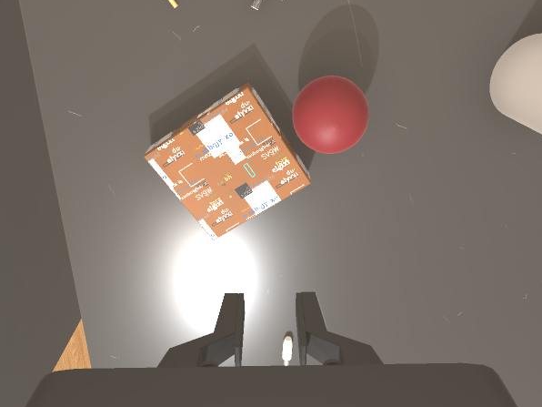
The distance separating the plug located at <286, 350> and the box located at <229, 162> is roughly 223 mm.
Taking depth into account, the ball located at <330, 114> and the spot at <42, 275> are 986 mm apart.
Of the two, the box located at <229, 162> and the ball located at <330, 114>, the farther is the box.
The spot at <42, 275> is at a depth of 1038 mm.
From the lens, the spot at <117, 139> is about 350 mm away.
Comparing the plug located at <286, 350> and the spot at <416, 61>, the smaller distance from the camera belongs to the spot at <416, 61>.
